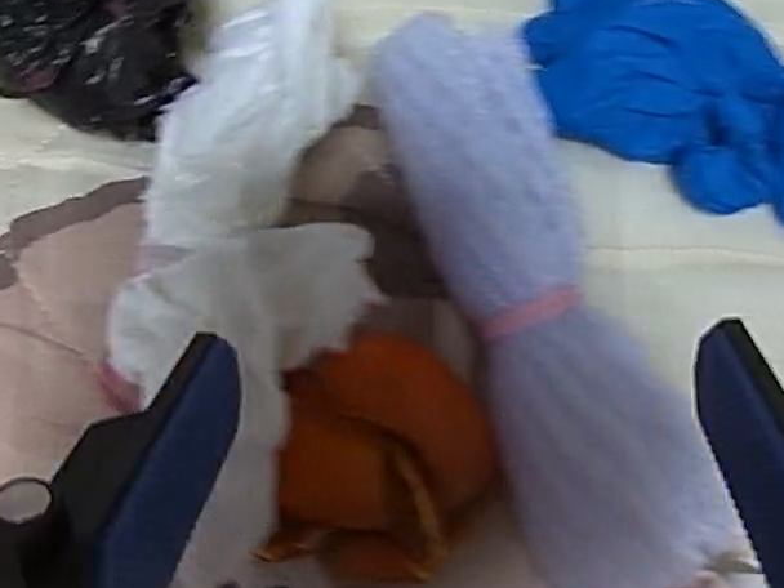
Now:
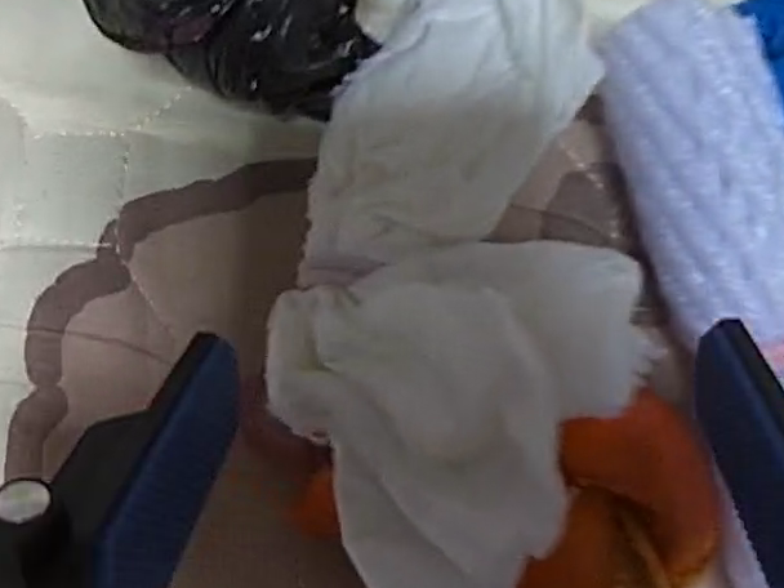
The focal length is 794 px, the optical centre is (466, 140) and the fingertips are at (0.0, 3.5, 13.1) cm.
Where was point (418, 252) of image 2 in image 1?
[214, 241]
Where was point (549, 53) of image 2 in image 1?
[308, 76]
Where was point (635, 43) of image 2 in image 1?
[389, 60]
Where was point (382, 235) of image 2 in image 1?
[191, 230]
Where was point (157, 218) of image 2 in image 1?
[39, 229]
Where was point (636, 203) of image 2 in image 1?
[409, 193]
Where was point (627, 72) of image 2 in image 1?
[385, 86]
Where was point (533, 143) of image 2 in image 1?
[291, 149]
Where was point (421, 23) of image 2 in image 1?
[219, 60]
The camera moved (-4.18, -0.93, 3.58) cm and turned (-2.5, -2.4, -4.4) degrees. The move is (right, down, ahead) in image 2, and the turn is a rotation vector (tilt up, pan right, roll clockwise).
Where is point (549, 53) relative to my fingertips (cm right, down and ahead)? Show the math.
Match in image 1: (308, 76)
Lens distortion: small
Without the rotation = (308, 76) rotated by (2.5, 2.4, 4.4) degrees = (348, 31)
Parallax in x = 348 - 549 = -201 px
Pixels from centre = 348 - 466 = -118 px
Depth = (focal length * move right - pixels from centre * move ahead) / parallax = (794 * (-4.18) - (-118) * 3.58) / (-201) = (-3318.92 - (-422.44)) / (-201) = -2896.48 / (-201) = 14.4 cm
Right of the camera = (x - centre x) * depth / focal length = (549 - 466) * 14.4 / 794 = 1.5 cm
Down from the camera = (y - centre y) * depth / focal length = (53 - 140) * 14.4 / 794 = -1.6 cm
From the fingertips = (right, down, depth) - fingertips = (1.5, -1.6, 14.4) - (0.0, 3.5, 13.1) = (1.5, -5.1, 1.3) cm
Between the fingers? no
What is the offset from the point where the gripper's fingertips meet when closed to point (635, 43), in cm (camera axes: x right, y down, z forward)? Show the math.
Match in image 1: (389, 60)
Lens distortion: small
Without the rotation = (389, 60) rotated by (2.5, 2.4, 4.4) degrees = (430, 21)
Parallax in x = 430 - 635 = -205 px
Pixels from centre = 430 - 466 = -36 px
Depth = (focal length * move right - pixels from centre * move ahead) / parallax = (794 * (-4.18) - (-36) * 3.58) / (-205) = (-3318.92 - (-128.88)) / (-205) = -3190.04 / (-205) = 15.6 cm
Right of the camera = (x - centre x) * depth / focal length = (635 - 466) * 15.6 / 794 = 3.3 cm
Down from the camera = (y - centre y) * depth / focal length = (43 - 140) * 15.6 / 794 = -1.9 cm
From the fingertips = (right, down, depth) - fingertips = (3.3, -1.9, 15.6) - (0.0, 3.5, 13.1) = (3.3, -5.4, 2.5) cm
Between the fingers? no
